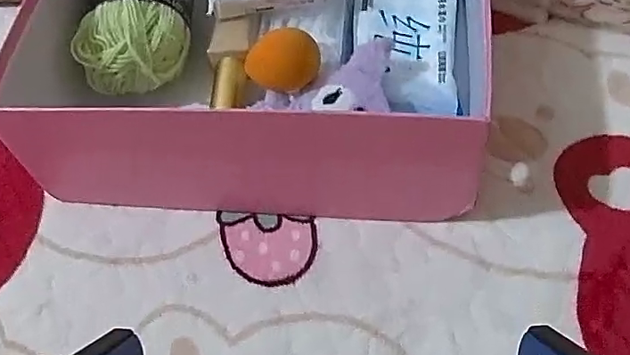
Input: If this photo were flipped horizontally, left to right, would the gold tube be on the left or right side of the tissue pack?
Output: right
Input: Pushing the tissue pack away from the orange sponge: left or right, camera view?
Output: right
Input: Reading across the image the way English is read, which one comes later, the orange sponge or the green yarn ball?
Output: the orange sponge
